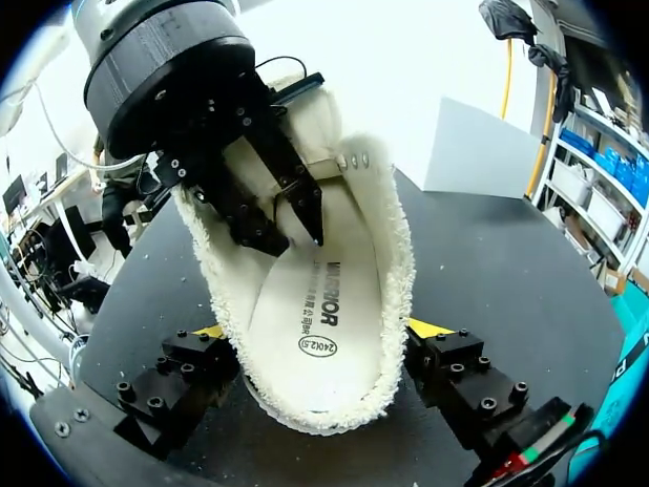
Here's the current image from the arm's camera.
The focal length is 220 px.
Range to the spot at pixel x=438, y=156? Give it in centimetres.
25.9cm.
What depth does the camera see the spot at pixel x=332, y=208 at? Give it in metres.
0.151m.
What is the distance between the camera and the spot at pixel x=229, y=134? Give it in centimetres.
10.1cm.
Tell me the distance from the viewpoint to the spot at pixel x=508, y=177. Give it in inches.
11.4in.
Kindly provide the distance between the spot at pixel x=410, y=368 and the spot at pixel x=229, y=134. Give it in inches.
5.7in.
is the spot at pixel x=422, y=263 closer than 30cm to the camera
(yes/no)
Yes.
